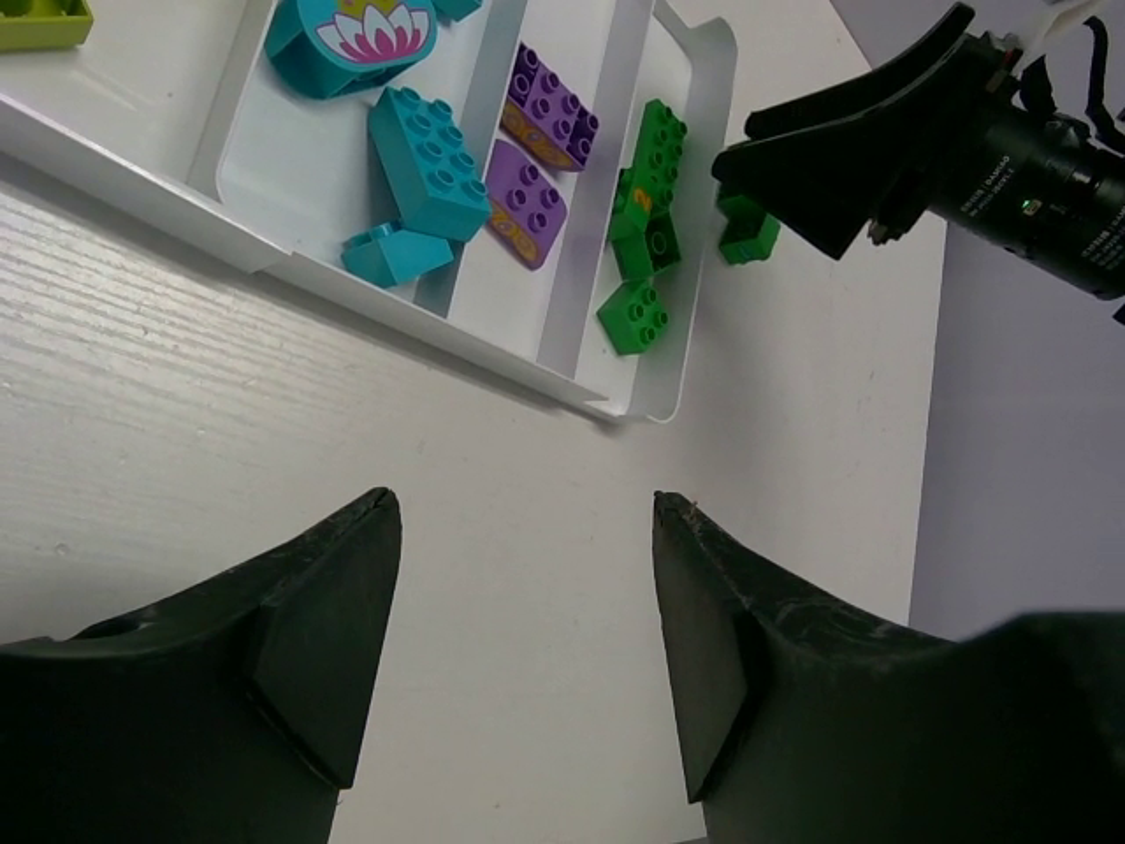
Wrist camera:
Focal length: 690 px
Someone faces the lens and wants the green lego at (635, 317). Starting from the small teal brick at (440, 192), which way should they reach, their left or right?
A: left
B: right
A
Suppose the robot spins its wrist half a turn around the camera's viewing axis. Would the small teal brick at (440, 192) then appear right or left of the green lego at (635, 317)?
A: right
B: left
A
